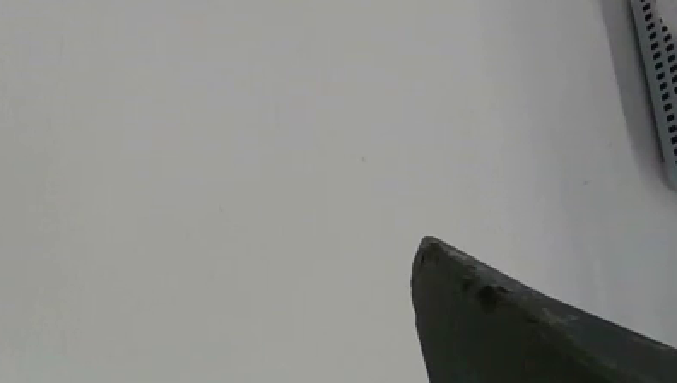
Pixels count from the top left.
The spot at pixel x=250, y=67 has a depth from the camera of 17.2 in.
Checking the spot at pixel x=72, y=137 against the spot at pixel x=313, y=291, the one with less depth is the spot at pixel x=72, y=137.
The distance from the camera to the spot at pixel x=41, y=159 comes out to 13.2 in.
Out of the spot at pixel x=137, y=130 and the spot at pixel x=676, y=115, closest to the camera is the spot at pixel x=137, y=130.
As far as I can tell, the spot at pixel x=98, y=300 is 13.2 in from the camera.
